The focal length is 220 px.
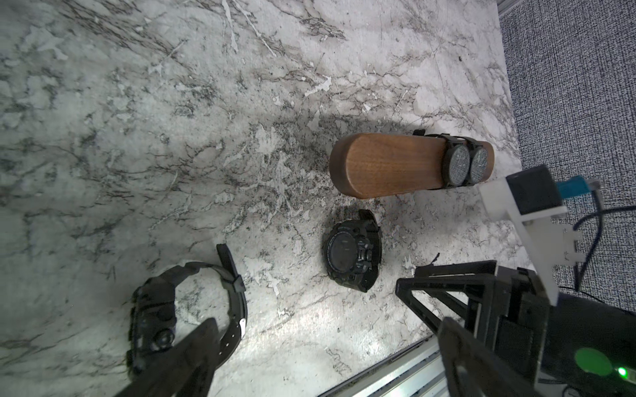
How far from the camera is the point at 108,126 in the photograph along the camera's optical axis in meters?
0.16

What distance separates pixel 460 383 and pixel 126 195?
21.4cm

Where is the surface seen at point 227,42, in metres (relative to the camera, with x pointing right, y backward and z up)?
(-0.090, -0.206, 0.139)

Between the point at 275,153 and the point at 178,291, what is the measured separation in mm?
135

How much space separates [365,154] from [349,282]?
111 millimetres

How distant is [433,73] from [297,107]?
0.29m

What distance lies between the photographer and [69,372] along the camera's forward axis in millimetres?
134

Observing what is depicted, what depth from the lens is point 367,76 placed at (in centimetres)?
29.9

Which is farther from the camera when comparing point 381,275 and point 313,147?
point 381,275

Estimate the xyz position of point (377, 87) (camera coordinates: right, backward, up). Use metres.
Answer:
(0.074, -0.308, 0.149)

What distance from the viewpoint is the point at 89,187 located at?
0.15 metres

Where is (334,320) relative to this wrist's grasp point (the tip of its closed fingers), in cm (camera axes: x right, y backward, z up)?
(1.0, -13.7, -6.5)

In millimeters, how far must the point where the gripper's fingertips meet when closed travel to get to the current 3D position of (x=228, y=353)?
108

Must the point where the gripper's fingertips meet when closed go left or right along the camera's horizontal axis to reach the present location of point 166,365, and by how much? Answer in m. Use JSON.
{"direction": "left", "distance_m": 0.048}

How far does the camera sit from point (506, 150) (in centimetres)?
52.2

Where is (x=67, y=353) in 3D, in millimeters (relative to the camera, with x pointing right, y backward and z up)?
(-156, -134, -85)

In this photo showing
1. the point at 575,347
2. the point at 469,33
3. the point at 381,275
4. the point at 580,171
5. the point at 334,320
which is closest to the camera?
the point at 575,347

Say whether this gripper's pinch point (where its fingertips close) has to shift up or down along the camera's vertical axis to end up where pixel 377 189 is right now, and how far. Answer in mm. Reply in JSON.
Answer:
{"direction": "up", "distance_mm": 60}

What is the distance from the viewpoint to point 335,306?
23.5 centimetres

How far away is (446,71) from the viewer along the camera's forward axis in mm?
413

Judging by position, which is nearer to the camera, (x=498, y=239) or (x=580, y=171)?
(x=498, y=239)

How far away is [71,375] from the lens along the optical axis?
134mm

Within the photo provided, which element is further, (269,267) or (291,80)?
(291,80)

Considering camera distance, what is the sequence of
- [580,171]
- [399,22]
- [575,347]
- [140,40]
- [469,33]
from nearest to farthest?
[575,347] < [140,40] < [399,22] < [469,33] < [580,171]

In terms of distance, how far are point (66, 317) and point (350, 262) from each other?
19.6cm

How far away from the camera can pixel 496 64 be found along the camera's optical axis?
544 mm

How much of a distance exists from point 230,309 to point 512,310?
8.26 inches
